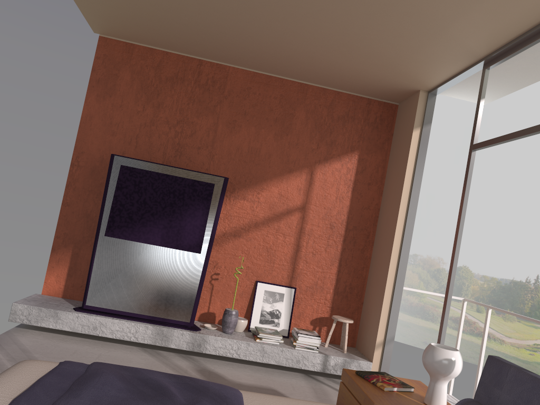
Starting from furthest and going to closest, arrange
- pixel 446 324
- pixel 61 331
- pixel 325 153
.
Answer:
1. pixel 325 153
2. pixel 61 331
3. pixel 446 324

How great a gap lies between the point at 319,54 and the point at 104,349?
348cm

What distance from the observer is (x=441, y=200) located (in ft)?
69.4

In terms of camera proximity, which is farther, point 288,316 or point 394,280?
point 288,316

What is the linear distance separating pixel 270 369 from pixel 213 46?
3.38m

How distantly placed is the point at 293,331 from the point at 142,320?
157 cm

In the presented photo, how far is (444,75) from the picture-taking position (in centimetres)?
447

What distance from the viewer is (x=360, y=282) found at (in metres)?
5.38

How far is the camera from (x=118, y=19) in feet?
15.2

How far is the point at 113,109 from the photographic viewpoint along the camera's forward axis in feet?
16.8

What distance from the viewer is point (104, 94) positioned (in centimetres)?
513

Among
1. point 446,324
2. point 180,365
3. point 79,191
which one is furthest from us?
point 79,191

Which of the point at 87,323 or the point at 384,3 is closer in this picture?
the point at 384,3

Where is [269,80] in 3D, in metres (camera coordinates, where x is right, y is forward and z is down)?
(0.00, 5.36, -1.40)

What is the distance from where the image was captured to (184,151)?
5206 mm

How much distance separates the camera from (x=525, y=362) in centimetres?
1846

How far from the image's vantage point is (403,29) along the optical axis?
3723 mm

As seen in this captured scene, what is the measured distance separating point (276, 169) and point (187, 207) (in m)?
1.14

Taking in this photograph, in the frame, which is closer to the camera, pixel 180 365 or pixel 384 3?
pixel 384 3

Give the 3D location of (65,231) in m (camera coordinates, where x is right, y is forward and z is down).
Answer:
(-2.19, 5.02, 0.31)

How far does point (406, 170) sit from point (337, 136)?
0.94 metres

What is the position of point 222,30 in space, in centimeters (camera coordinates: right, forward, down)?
(-45, 441, -162)

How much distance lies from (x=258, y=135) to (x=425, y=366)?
3280 mm
